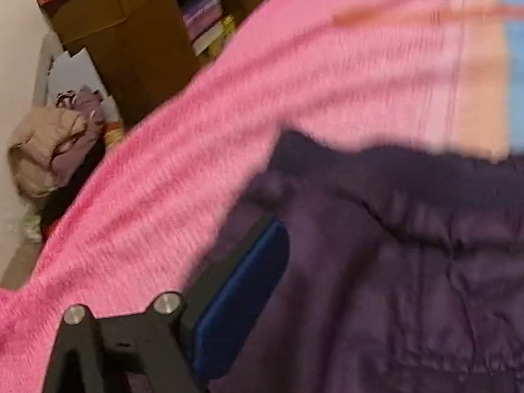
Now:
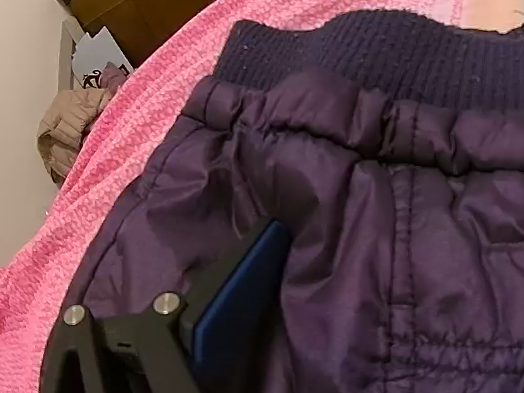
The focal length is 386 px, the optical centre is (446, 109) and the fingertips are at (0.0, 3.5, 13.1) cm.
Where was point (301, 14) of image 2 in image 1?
[313, 101]
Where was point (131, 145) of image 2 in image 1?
[154, 200]
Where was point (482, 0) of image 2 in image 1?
[471, 108]
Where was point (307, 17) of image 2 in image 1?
[319, 105]
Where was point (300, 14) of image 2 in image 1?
[311, 101]
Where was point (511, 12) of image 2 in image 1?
[495, 121]
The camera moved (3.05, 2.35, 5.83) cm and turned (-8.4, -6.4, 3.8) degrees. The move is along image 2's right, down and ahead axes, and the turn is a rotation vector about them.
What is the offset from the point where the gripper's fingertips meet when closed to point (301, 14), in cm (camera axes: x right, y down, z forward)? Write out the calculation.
Same point in image 1: (313, 101)
Lens distortion: too large to triangulate
Estimated depth ≈ 28.1 cm
Right of the camera ≈ -11.3 cm
Down from the camera ≈ -7.5 cm
From the fingertips = (right, down, depth) - fingertips = (-11.3, -7.5, 28.1) - (0.0, 3.5, 13.1) = (-11.3, -11.0, 15.0) cm
Is that point where the fingertips would close? no
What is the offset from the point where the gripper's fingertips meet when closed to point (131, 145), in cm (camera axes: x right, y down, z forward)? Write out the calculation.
Same point in image 1: (154, 200)
Lens distortion: too large to triangulate
Estimated depth ≈ 21.8 cm
Right of the camera ≈ -23.6 cm
Down from the camera ≈ 2.6 cm
From the fingertips = (right, down, depth) - fingertips = (-23.6, 2.6, 21.8) - (0.0, 3.5, 13.1) = (-23.6, -0.9, 8.7) cm
Is that point where the fingertips would close? no
